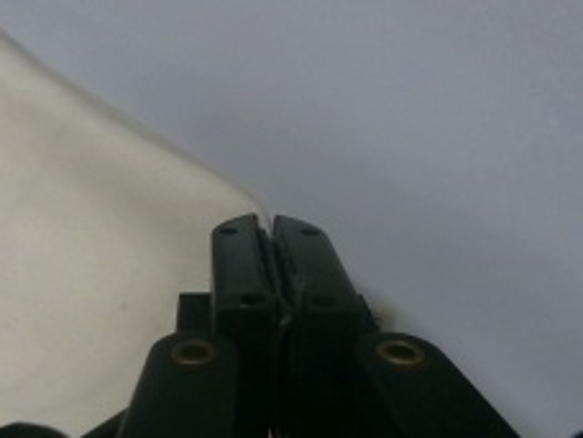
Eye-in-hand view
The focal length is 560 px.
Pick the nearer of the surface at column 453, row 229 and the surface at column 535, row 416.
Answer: surface at column 535, row 416
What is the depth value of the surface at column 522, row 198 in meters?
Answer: 0.163
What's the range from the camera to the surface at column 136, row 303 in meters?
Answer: 0.111
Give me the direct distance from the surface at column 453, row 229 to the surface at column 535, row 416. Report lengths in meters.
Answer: 0.049
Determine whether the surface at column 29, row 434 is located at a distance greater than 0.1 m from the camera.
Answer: Nope
